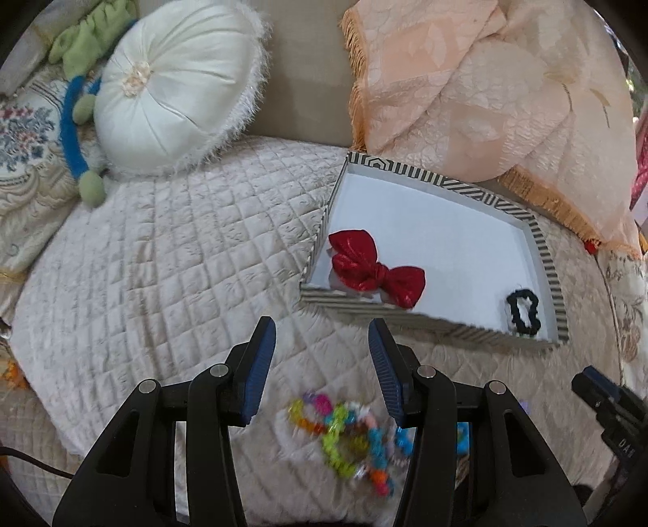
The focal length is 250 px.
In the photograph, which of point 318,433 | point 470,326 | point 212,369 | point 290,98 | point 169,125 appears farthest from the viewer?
point 290,98

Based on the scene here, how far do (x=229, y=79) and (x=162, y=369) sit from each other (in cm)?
37.8

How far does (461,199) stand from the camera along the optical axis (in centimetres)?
33.1

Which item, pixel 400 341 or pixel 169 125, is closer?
pixel 400 341

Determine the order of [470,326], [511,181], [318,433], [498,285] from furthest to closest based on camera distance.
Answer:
[511,181]
[498,285]
[470,326]
[318,433]

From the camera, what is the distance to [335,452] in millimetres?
150

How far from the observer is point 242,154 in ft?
1.272

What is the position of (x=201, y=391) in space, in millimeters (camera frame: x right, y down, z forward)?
(-37, 39, 64)

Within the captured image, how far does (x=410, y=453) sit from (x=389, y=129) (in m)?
0.430

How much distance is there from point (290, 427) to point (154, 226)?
296 mm

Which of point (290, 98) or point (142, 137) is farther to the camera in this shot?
point (290, 98)

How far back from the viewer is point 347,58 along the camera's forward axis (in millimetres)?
316

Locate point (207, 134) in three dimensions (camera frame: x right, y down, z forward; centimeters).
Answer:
(-17.2, -19.8, 31.3)

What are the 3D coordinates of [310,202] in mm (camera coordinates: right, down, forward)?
(-13, -83, 321)

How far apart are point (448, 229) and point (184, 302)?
0.332 meters

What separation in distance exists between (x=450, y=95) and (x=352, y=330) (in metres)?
0.386

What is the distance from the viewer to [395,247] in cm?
27.8

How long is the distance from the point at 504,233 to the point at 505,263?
65mm

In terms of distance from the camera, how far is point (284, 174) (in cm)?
35.7

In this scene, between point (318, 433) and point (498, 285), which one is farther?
point (498, 285)

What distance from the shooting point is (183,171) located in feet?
1.142

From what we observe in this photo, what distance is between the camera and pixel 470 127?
0.309 metres

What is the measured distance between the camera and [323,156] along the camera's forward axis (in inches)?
15.69
